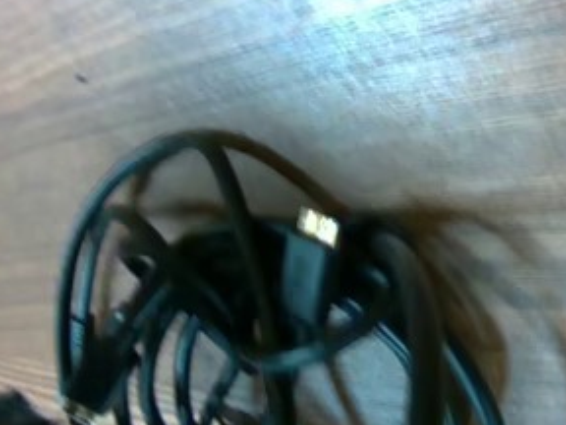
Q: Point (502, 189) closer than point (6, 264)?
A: Yes
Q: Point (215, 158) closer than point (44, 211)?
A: Yes
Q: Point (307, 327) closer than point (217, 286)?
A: Yes
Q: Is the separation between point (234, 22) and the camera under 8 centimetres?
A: No
